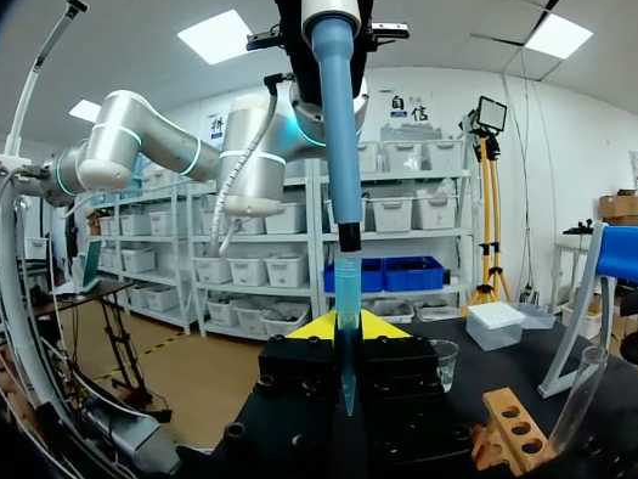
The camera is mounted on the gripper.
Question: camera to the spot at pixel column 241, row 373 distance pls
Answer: 159.8 centimetres

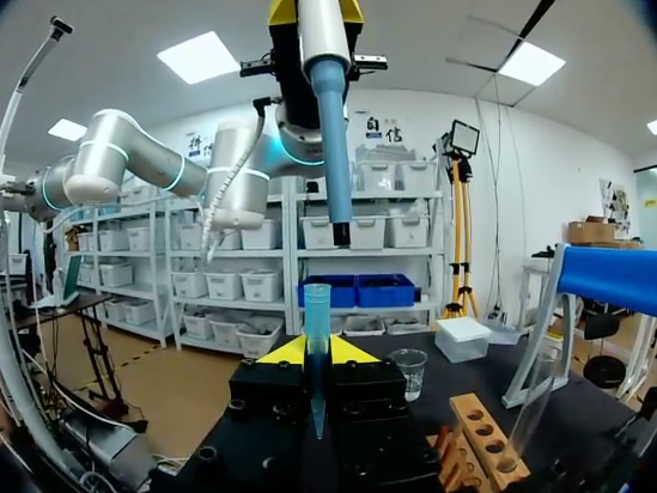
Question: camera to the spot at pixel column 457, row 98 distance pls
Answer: 221.8 centimetres

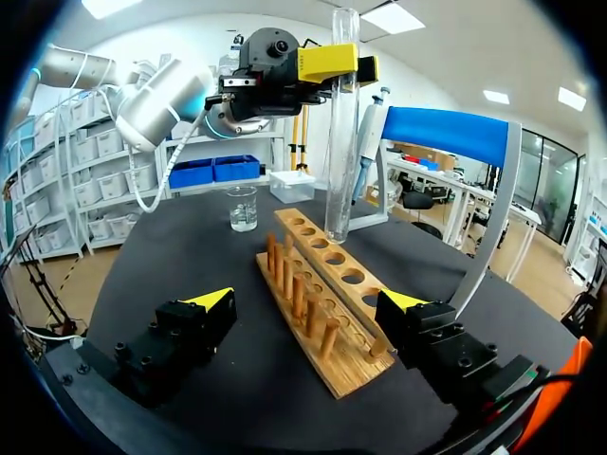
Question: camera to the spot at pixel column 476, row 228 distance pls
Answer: 230.3 centimetres

